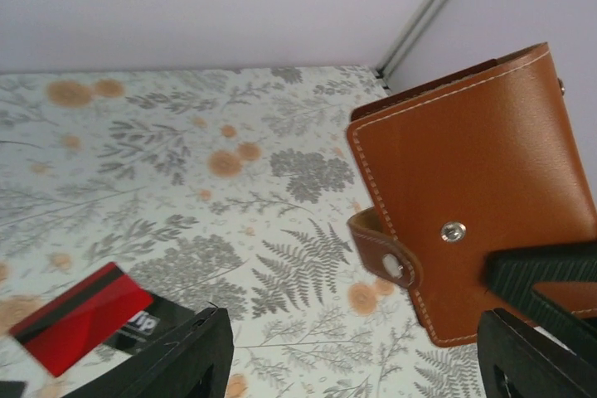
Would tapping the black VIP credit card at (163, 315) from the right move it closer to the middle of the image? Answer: no
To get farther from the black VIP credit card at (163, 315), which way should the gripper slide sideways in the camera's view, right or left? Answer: right
